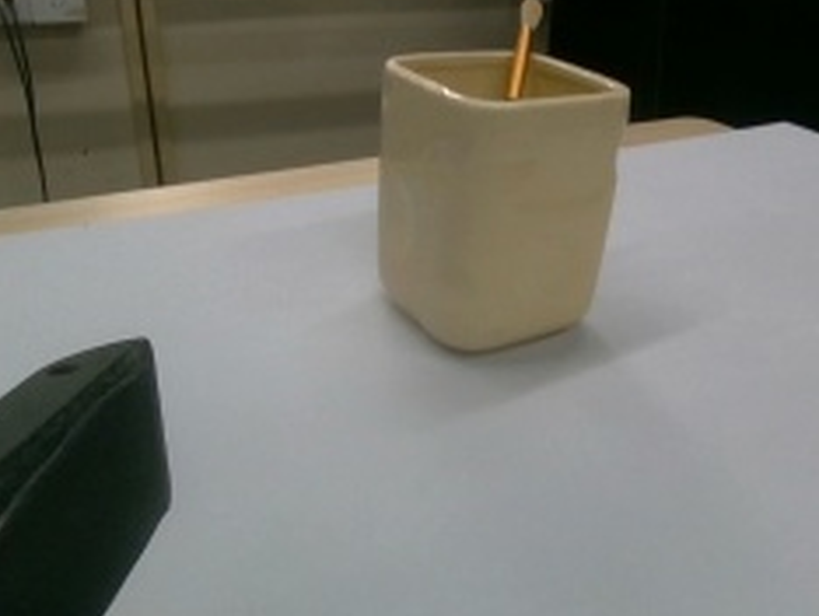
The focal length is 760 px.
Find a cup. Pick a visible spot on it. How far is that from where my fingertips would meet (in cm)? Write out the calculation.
Where the fingertips would meet: pixel (519, 359), depth: about 11.2 cm
Cup: pixel (502, 201), depth: about 28.2 cm
Ahead = object depth - fingertip depth = 28.2 - 11.2 = 17.0 cm
Right of the fingertips: about 1.0 cm
Down from the fingertips: about -4.9 cm
Straight-line distance = sqrt(ahead^2 + right^2 + down^2) = sqrt(17.0^2 + 1.0^2 + (-4.9)^2) = 17.7 cm
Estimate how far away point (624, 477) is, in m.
0.265
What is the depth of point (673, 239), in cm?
44.7
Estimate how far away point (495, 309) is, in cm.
30.8
